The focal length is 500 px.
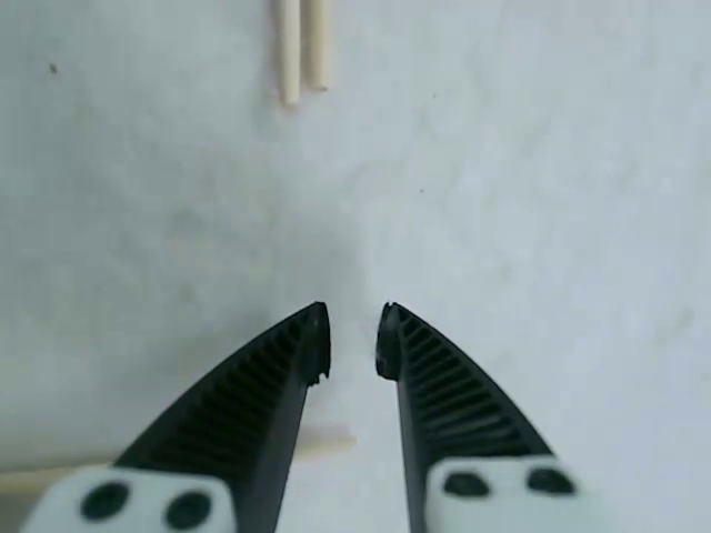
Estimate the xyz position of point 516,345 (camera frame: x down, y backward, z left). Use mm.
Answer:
(31, -196, -59)

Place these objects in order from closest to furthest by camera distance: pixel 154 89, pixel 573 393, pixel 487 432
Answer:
pixel 487 432, pixel 154 89, pixel 573 393

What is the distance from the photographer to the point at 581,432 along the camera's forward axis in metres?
0.215

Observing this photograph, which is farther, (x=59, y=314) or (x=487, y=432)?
(x=59, y=314)

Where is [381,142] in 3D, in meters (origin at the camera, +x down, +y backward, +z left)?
(-0.041, -0.165, -0.005)

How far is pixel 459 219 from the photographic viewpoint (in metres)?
0.179

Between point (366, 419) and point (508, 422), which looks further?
point (366, 419)

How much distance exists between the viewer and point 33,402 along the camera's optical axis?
0.151m

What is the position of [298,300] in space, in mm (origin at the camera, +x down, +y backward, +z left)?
(11, -168, 23)

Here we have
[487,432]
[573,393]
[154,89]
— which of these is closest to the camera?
[487,432]

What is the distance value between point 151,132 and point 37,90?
0.099 feet

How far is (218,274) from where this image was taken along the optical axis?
160mm

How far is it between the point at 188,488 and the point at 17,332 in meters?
0.105

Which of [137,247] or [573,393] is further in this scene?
[573,393]

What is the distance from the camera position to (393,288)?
0.177 metres

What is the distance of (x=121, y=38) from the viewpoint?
0.142 metres

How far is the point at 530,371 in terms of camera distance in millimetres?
201

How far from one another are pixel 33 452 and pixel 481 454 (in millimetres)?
143

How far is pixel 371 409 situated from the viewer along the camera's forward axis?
187 millimetres

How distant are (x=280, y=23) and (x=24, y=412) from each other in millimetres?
139

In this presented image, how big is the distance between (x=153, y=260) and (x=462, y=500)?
0.383 ft

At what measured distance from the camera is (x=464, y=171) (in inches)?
6.91
